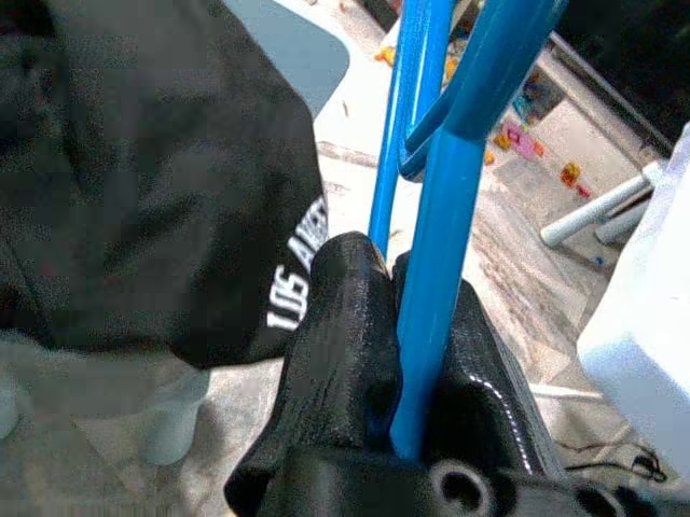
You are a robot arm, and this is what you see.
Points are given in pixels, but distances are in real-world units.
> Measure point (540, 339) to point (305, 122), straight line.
Point (540, 339) and point (305, 122) are 123.3 centimeters apart.
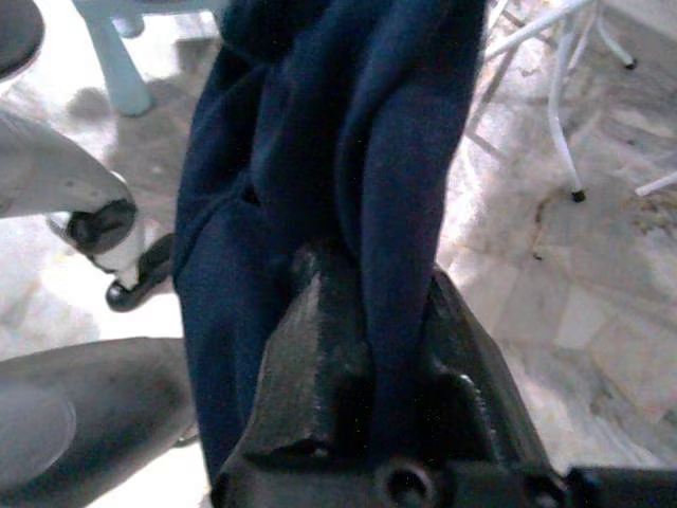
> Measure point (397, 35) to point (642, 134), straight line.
Point (397, 35) and point (642, 134) are 129.2 centimeters apart.
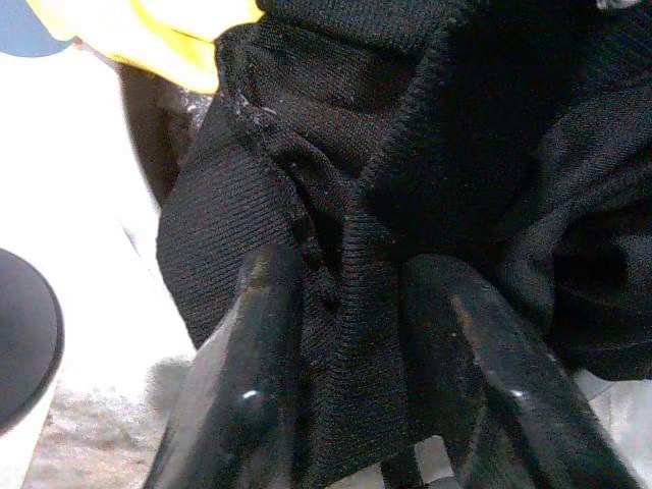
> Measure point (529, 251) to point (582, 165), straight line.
Point (529, 251) and point (582, 165) are 2.5 centimeters apart.
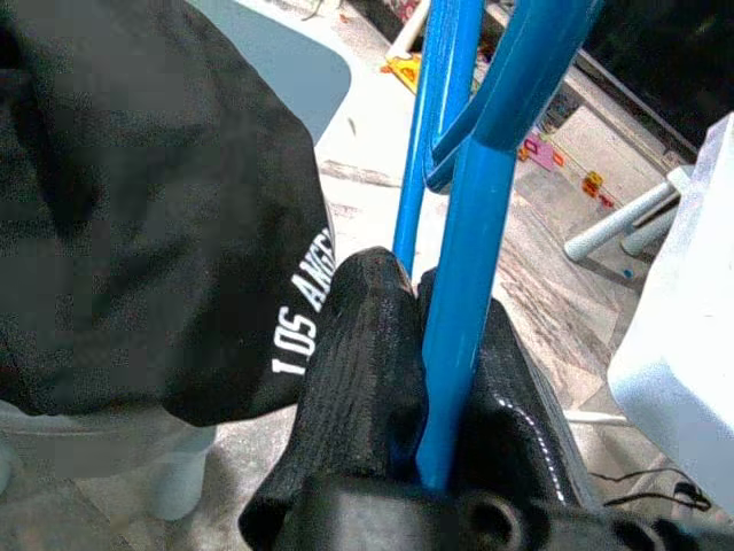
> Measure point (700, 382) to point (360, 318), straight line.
Point (700, 382) and point (360, 318) are 23.9 centimeters apart.
